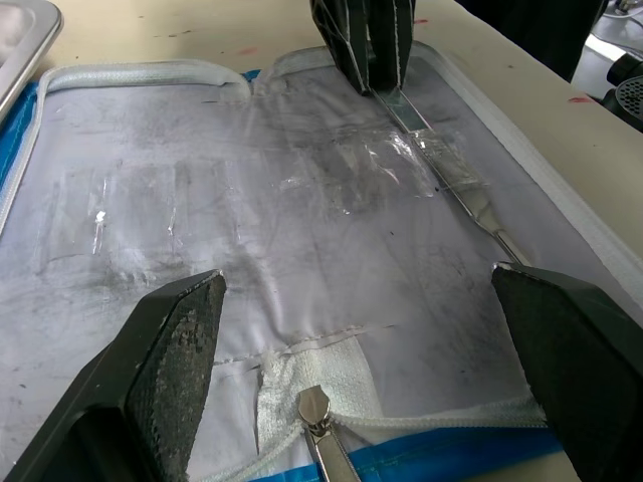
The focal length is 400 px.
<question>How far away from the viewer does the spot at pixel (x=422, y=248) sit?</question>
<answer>The camera is 0.107 metres from the spot at pixel (x=422, y=248).</answer>
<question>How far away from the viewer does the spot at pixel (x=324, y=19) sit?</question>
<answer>The camera is 0.153 metres from the spot at pixel (x=324, y=19).</answer>
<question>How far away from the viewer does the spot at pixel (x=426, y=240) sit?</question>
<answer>The camera is 0.109 metres from the spot at pixel (x=426, y=240).</answer>
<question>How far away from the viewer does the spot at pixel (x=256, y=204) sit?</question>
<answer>The camera is 0.121 metres from the spot at pixel (x=256, y=204).</answer>
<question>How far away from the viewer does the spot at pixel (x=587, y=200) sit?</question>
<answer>The camera is 0.117 metres from the spot at pixel (x=587, y=200).</answer>
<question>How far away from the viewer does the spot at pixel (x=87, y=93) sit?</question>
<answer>The camera is 0.166 metres from the spot at pixel (x=87, y=93).</answer>
